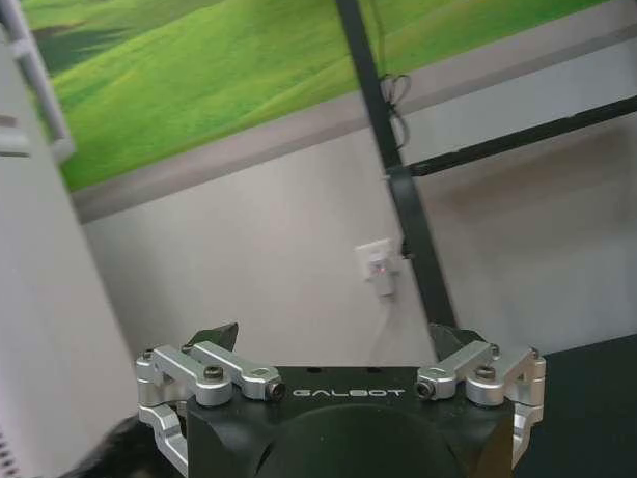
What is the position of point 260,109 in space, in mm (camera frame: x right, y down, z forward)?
(-135, -303, 946)

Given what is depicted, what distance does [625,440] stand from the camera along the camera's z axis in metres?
0.641

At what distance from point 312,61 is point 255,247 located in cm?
45.5

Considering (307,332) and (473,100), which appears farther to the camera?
(307,332)

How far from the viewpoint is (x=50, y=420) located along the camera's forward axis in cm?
61.1

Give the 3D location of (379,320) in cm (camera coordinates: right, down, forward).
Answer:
(14.8, 20.1, 99.9)

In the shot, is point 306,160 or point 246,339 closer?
point 306,160

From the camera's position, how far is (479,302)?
37.70 inches

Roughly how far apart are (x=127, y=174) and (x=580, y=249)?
3.580 ft

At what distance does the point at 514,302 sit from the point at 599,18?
62.0 cm

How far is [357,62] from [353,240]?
0.394 m

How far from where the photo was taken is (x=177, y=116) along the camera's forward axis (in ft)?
3.203

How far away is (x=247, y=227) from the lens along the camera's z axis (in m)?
1.003

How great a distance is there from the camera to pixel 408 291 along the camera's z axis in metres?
0.975

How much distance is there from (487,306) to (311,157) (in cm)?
54.0

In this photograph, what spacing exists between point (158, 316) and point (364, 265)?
0.568 meters

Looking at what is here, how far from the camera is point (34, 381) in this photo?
60.3cm

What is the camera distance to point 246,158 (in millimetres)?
972

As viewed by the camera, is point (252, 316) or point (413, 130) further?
point (252, 316)

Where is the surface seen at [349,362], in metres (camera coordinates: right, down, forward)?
(0.077, 0.313, 1.030)

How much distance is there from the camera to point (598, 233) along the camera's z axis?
89.7 cm
